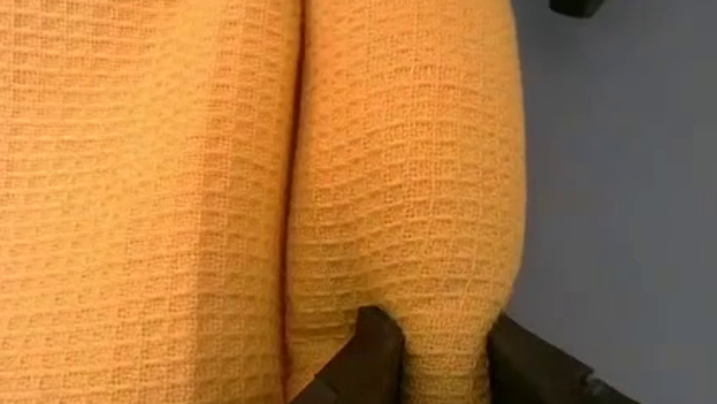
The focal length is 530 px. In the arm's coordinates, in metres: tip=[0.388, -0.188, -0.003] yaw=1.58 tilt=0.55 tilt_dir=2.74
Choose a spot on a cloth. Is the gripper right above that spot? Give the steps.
Cloth: pixel (109, 304)
Going straight down, the gripper lands at: (428, 345)
Offset right in the image ≈ -0.063 m
Offset up in the image ≈ 0.008 m
Image right, in the arm's axes = (cos(yaw), sin(yaw)) = (cos(1.58), sin(1.58)) = (-0.009, 1.000)
Image up, in the arm's axes = (-sin(yaw), cos(yaw)) = (-1.000, -0.009)
Move = offset right × image right + offset up × image up = -0.063 × (-0.009, 1.000) + 0.008 × (-1.000, -0.009) = (-0.007, -0.063) m
New position = tip + move = (0.388, -0.188) + (-0.007, -0.063) = (0.381, -0.251) m
Distance to move = √((-0.007)² + (-0.063)²) = 0.063 m
Lined up (within 0.02 m)? 0.063 ≥ 0.02, so no
